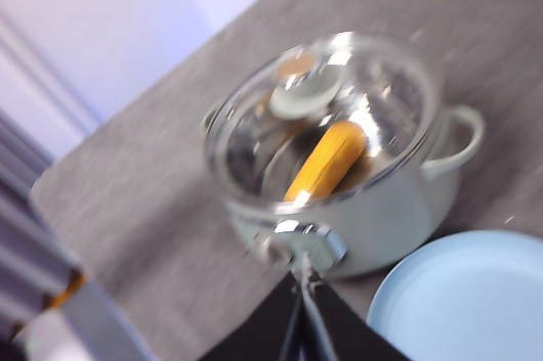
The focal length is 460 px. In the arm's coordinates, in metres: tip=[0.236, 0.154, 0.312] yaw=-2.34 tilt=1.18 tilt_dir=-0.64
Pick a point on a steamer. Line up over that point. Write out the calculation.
Steamer: at (346, 168)
Spot straight below the gripper: below the picture
Error right in the picture: about -0.017 m
Error up in the picture: about 0.294 m
Picture right, in the arm's axes = (cos(yaw), sin(yaw)) = (cos(-2.34), sin(-2.34)) = (-0.696, -0.718)
Picture up, in the arm's axes = (-sin(yaw), cos(yaw)) = (0.718, -0.696)
Move = error right * picture right + error up * picture up = -0.017 * (-0.696, -0.718) + 0.294 * (0.718, -0.696) = (0.223, -0.192) m
Goal = tip + move = (0.236, 0.154) + (0.223, -0.192) = (0.459, -0.038) m
Distance to move = sqrt(0.223^2 + (-0.192)^2) = 0.294 m
Lined up before the move (within 0.02 m)? 0.294 >= 0.02, so no
